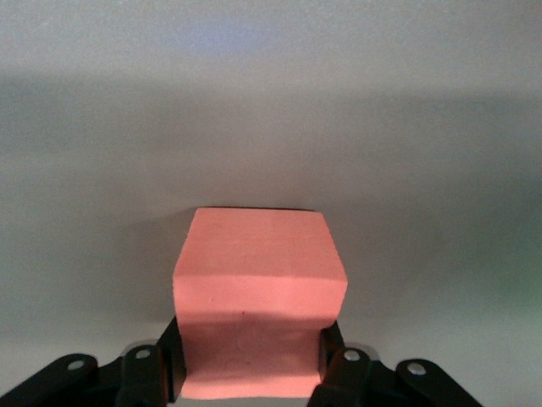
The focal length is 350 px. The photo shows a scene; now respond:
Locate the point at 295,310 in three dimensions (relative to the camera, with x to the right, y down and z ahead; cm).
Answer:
(0.9, 3.9, 12.6)

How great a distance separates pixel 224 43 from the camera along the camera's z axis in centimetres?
13.9

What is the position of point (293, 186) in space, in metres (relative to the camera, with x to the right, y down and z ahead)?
(0.011, -0.008, 0.171)

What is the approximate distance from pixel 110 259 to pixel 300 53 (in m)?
0.14

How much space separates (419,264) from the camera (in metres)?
0.20

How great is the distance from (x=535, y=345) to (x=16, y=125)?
1.105ft

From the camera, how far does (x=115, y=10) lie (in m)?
0.13

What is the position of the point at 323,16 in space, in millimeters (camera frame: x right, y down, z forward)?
(21, -75, 138)

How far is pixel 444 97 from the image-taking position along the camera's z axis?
0.16 metres

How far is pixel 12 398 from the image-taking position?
0.304 ft

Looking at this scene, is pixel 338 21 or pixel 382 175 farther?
pixel 382 175

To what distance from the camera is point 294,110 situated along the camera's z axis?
154mm

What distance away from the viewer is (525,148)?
0.558 ft

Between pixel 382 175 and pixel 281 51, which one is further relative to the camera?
pixel 382 175

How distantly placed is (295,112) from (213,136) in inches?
1.51

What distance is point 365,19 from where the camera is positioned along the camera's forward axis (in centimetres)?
13.9

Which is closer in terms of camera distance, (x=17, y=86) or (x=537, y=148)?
(x=17, y=86)

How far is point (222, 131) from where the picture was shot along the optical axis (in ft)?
0.51

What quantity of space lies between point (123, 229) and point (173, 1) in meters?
0.11

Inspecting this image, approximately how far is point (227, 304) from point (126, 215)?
0.08 m

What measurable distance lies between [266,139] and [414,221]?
92mm
